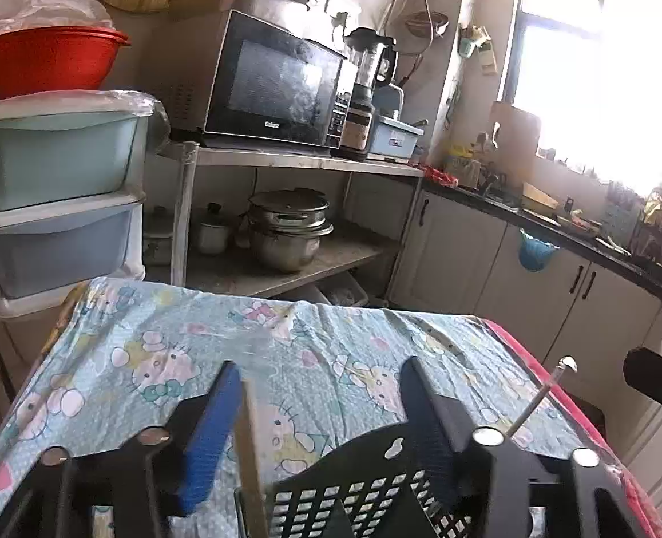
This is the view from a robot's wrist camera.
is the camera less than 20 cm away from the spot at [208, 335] No.
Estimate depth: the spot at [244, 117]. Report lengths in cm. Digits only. 66.1
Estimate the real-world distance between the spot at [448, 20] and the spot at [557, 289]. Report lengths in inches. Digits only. 57.0
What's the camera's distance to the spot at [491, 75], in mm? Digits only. 1684
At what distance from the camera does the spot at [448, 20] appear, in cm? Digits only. 146.3
